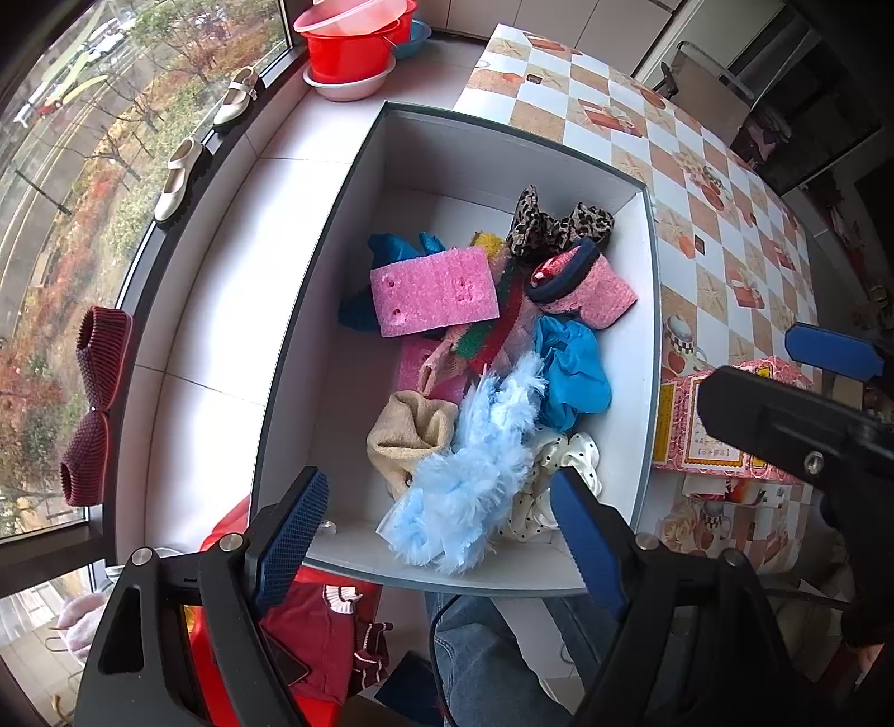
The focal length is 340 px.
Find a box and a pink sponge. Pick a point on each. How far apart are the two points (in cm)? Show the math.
Box: pixel (684, 448), depth ≈ 20.4 cm
Pink sponge: pixel (445, 288), depth ≈ 18.7 cm
Gap in the image plane ≈ 20.6 cm
Depth gap = 20.4 - 18.7 = 1.7 cm
Total distance = √(gap in the image plane² + depth gap²) = √(20.6² + 1.7²) = 20.7 cm
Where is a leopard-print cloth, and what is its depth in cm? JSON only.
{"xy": [538, 236], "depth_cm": 22.0}
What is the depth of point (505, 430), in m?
0.183
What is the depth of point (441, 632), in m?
0.417
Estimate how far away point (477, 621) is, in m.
0.421
